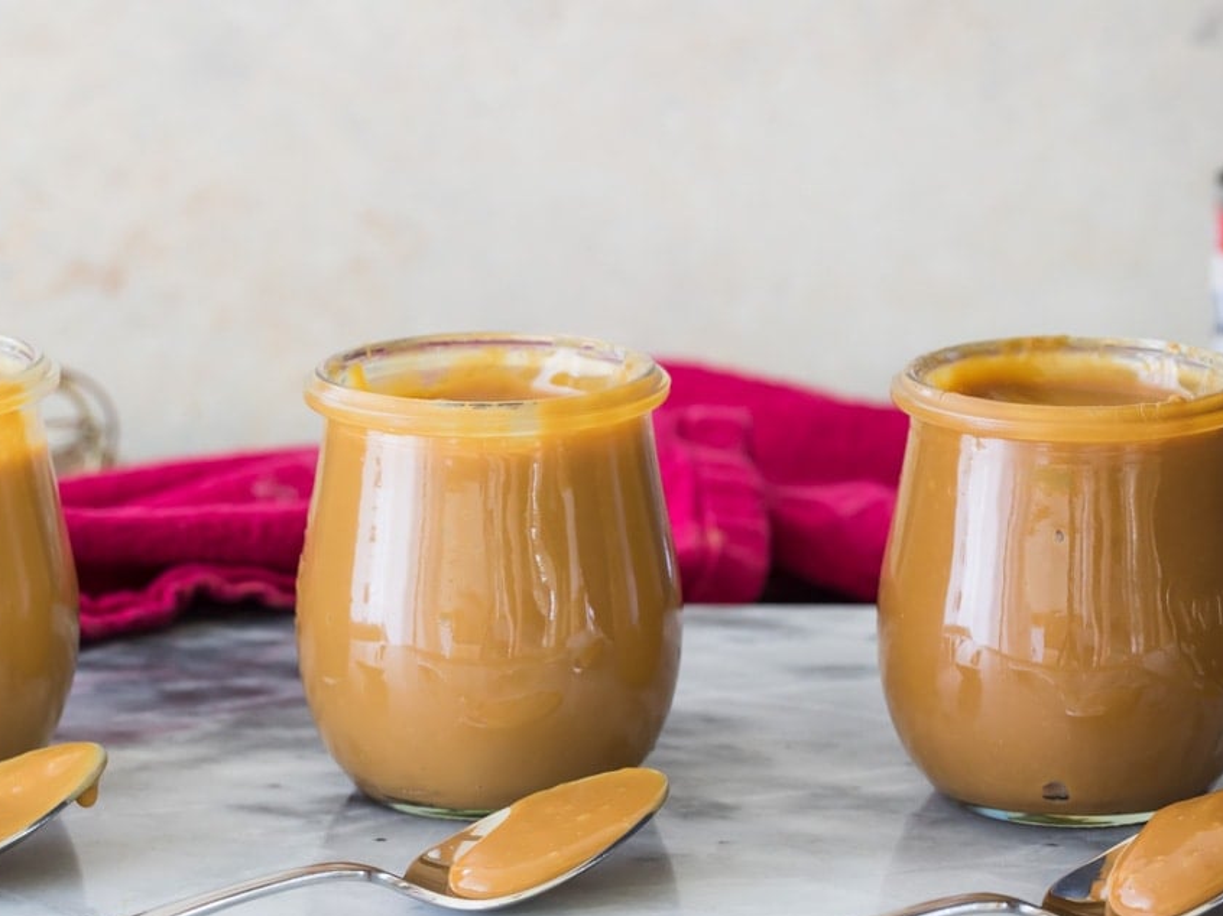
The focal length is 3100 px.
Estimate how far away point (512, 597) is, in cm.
58.4
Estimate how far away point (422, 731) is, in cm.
59.4
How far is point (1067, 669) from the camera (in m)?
0.572
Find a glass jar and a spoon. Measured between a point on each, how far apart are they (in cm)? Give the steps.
Glass jar: pixel (1073, 578), depth ≈ 56.9 cm
Spoon: pixel (434, 879), depth ≈ 56.5 cm
Gap in the image plane ≈ 13.0 cm
Depth gap = 56.9 - 56.5 = 0.4 cm
Distance = √(gap in the image plane² + depth gap²) = √(13.0² + 0.4²) = 13.0 cm
